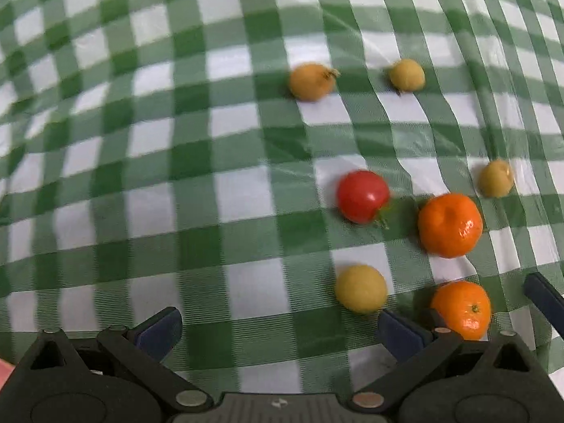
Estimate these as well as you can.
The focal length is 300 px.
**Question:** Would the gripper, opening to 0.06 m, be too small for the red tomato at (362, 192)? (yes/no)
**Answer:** no

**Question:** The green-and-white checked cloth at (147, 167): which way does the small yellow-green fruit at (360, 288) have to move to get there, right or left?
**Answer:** left

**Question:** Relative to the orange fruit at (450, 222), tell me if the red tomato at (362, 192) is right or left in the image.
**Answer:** left

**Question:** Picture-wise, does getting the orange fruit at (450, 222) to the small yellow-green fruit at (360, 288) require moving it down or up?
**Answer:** down

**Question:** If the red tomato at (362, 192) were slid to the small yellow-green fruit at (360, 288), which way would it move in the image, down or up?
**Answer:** down

